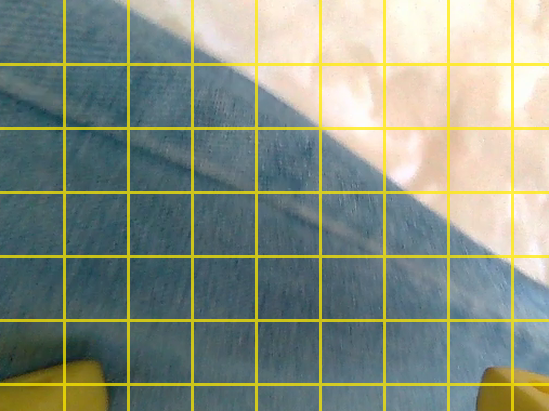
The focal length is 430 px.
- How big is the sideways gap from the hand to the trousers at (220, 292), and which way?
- 18 millimetres left
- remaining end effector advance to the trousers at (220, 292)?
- About 19 millimetres
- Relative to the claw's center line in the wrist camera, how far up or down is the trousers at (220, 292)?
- 12 millimetres up
